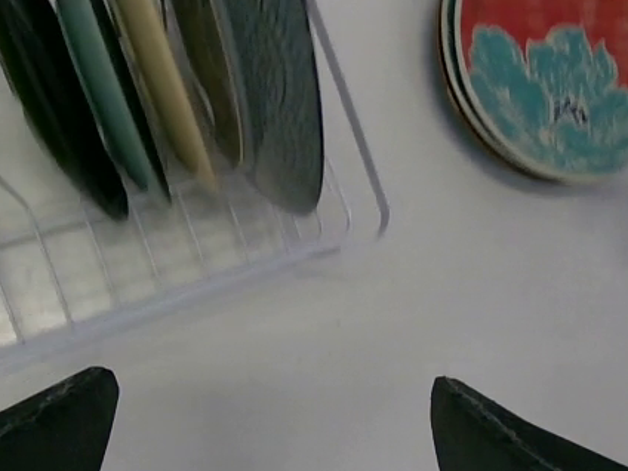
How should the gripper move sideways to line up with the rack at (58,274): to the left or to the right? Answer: left
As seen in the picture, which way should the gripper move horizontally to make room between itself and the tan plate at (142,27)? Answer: right
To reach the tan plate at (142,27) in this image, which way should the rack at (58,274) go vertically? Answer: up
